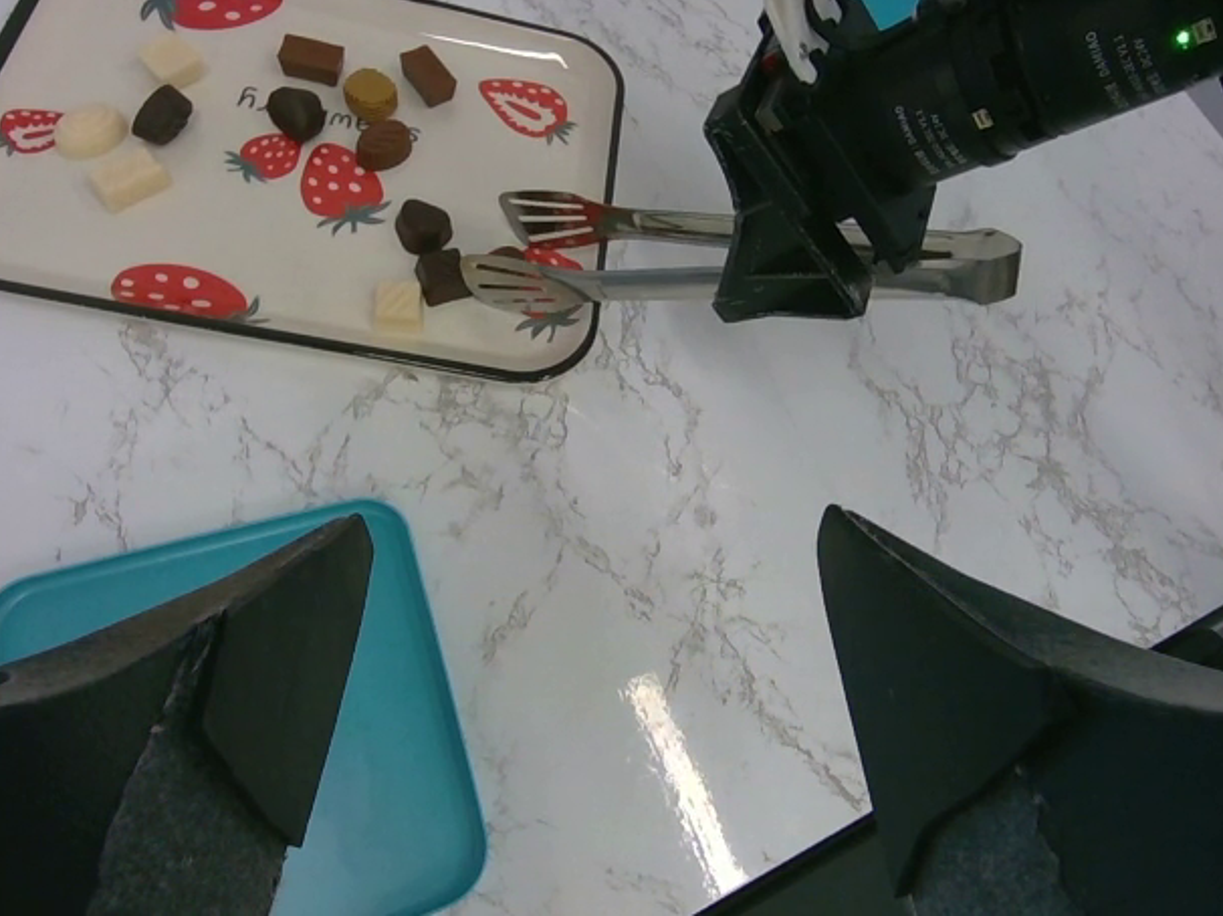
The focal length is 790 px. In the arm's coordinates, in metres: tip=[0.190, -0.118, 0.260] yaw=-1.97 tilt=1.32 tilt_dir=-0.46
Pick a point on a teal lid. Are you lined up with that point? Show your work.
Teal lid: pixel (348, 757)
Spot straight below the gripper: (490, 692)
Gap right in the image ≈ -0.061 m
Gap up in the image ≈ -0.029 m
Image right, in the arm's axes = (cos(yaw), sin(yaw)) = (cos(-1.97), sin(-1.97)) = (-0.389, -0.921)
Image up, in the arm's axes = (-sin(yaw), cos(yaw)) = (0.921, -0.389)
Move = gap right * image right + gap up * image up = -0.061 * (-0.389, -0.921) + (-0.029) * (0.921, -0.389) = (-0.003, 0.067) m
New position = tip + move = (0.190, -0.118) + (-0.003, 0.067) = (0.187, -0.051) m
Length of the move = sqrt((-0.003)^2 + 0.067^2) = 0.067 m
Lined up (within 0.02 m)? 0.067 >= 0.02, so no
